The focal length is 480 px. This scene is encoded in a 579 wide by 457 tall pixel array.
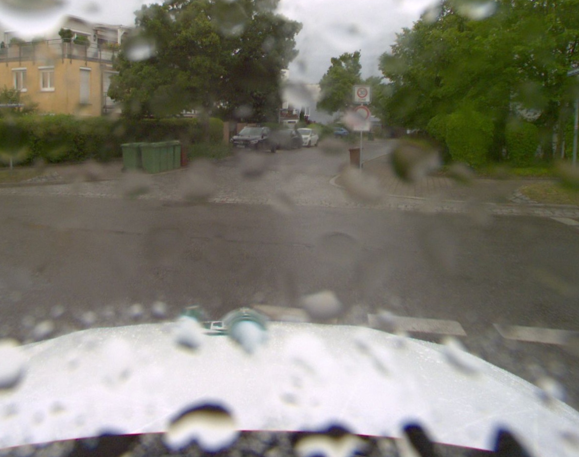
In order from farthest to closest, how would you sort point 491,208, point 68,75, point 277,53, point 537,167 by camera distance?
1. point 68,75
2. point 277,53
3. point 537,167
4. point 491,208

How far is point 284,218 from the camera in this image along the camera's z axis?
899cm

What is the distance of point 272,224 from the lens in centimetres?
833

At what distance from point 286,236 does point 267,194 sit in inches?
192

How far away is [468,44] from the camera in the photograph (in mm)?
19691

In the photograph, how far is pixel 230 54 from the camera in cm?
1974

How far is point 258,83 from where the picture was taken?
79.8ft

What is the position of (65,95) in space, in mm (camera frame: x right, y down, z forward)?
(-12693, -7254, 24731)

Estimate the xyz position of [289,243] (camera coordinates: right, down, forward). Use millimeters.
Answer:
(-60, 183, 7110)

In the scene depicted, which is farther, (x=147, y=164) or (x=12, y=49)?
(x=12, y=49)

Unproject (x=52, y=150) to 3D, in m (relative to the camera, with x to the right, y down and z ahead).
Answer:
(-10.46, -3.26, 19.53)

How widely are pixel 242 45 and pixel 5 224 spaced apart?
1488cm

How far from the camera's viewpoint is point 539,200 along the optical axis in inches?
436

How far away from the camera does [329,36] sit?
1744 cm

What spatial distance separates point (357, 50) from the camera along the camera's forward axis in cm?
5163

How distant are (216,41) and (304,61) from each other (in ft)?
11.5

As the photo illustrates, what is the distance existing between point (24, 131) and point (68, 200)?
36.0 ft

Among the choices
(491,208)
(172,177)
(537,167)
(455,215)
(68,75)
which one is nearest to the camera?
(455,215)

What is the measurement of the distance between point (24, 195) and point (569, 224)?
12.2m

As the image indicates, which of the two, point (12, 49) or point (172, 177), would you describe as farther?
point (12, 49)

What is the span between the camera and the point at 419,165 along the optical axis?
21.0m

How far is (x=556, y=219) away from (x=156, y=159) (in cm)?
1205

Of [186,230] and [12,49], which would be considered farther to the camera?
[12,49]
